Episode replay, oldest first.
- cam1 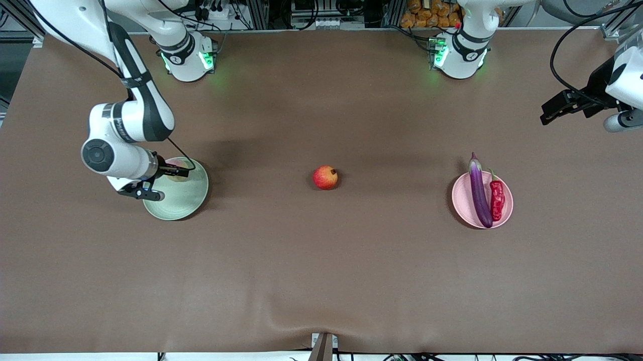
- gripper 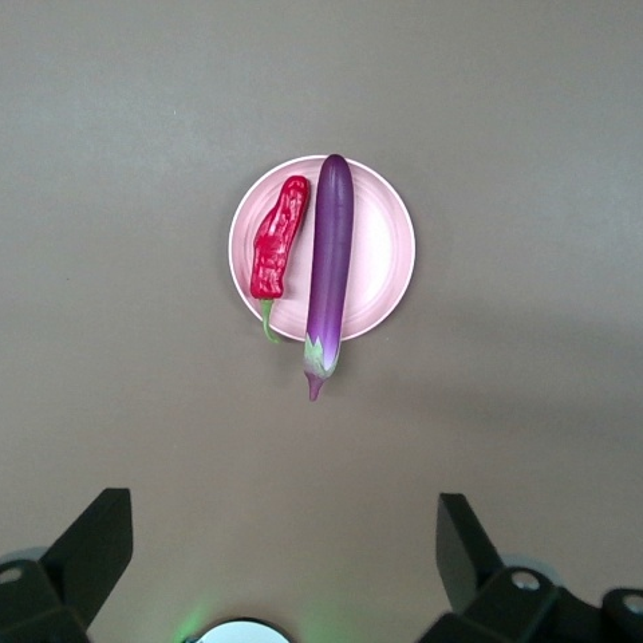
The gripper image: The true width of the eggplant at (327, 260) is 37 millimeters.
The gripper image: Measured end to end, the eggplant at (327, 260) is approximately 236 millimeters.
